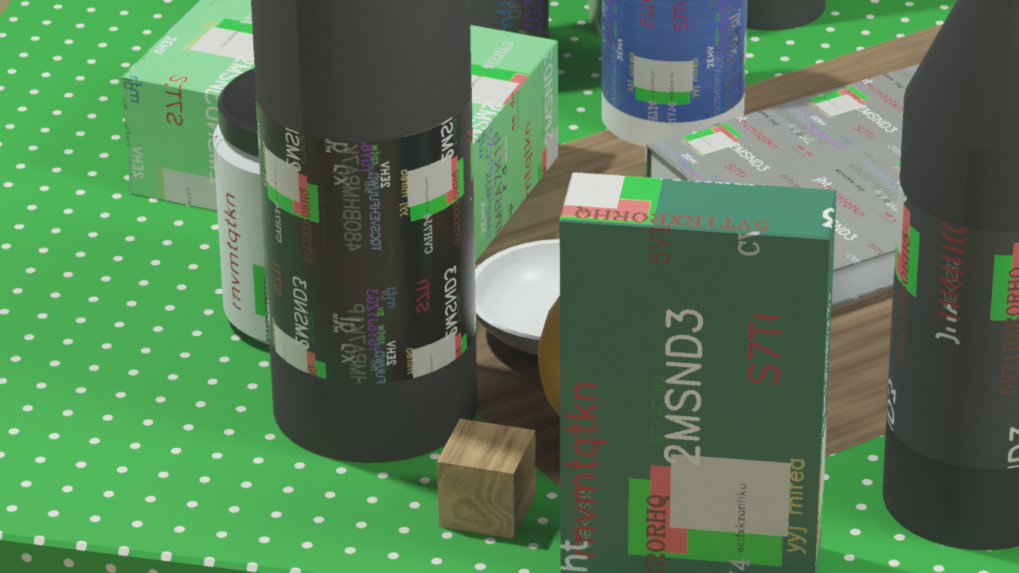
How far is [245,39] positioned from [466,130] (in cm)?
26.5

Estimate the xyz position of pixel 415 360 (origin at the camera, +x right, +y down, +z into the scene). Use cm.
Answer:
(-3.9, 3.0, 147.1)

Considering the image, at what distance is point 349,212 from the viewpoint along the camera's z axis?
1428 mm

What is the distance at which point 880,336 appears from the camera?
157.2 centimetres

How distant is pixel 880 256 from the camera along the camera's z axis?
5.234ft

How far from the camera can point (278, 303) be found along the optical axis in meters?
1.476

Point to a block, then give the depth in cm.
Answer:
(486, 478), 143.4 cm

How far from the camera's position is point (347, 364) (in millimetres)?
1468

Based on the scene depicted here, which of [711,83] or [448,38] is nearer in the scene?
[448,38]

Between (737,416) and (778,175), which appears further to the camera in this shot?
(778,175)

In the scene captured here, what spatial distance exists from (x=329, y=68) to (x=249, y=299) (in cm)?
19.1

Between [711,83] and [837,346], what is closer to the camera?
[837,346]

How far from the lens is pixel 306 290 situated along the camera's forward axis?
1.456 m

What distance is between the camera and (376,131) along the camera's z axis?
140.9 cm

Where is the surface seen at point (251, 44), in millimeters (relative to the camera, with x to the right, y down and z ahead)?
(-121, -114, 1676)

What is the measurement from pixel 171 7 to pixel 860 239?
0.432 metres

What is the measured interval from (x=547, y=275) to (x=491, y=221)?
5.1 centimetres

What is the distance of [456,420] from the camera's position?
1503 millimetres
